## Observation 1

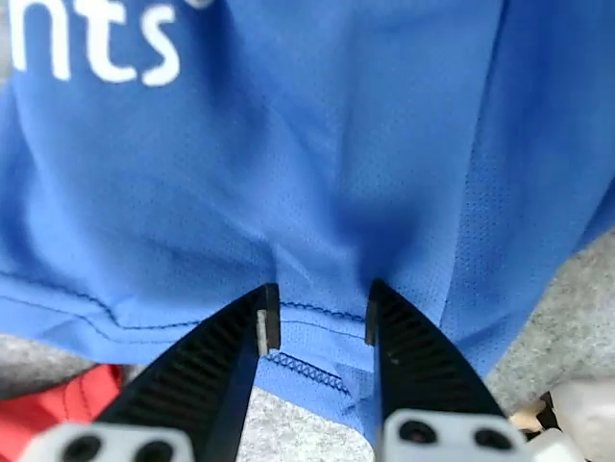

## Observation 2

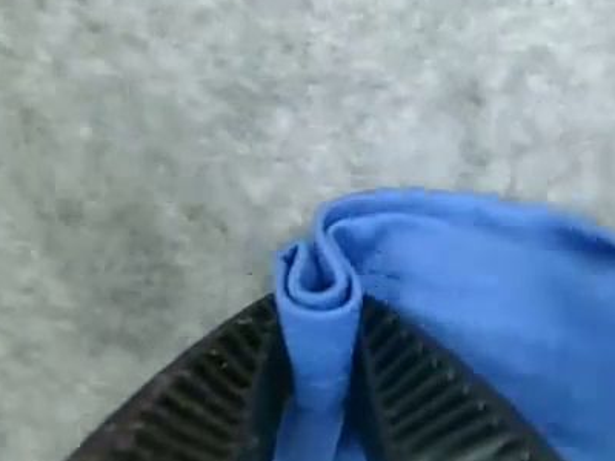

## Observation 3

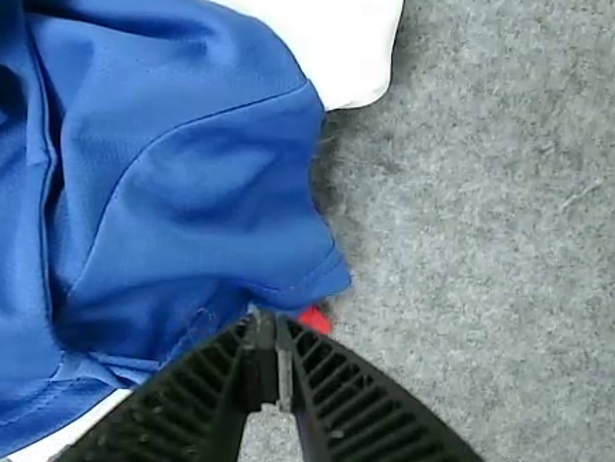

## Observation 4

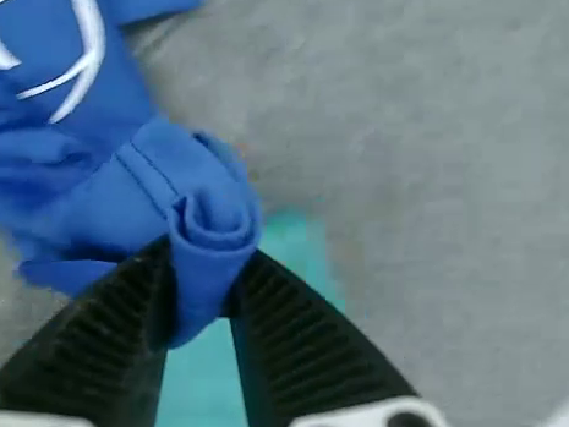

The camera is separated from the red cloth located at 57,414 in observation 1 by 154 mm.
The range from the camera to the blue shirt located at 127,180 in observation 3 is 173 mm.
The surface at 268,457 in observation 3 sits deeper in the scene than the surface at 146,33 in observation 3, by 107 mm.
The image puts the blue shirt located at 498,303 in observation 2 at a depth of 124 mm.
